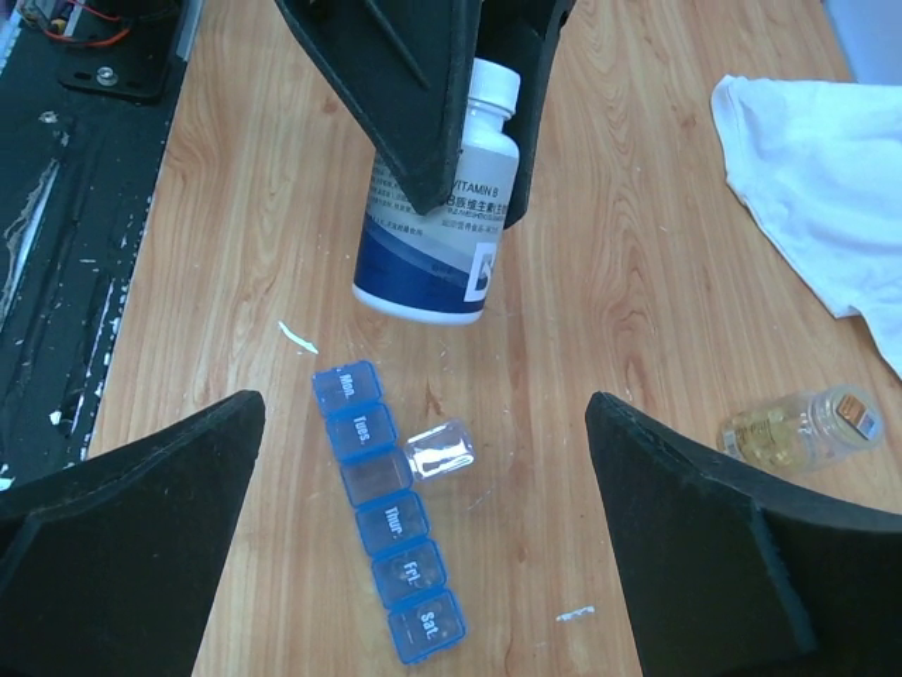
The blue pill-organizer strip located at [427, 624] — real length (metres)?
Probably 0.168 metres.
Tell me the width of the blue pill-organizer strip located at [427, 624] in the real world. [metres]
Somewhere near 0.038 metres.
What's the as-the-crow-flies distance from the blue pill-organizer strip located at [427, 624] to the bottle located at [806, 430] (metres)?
Roughly 0.257 metres.
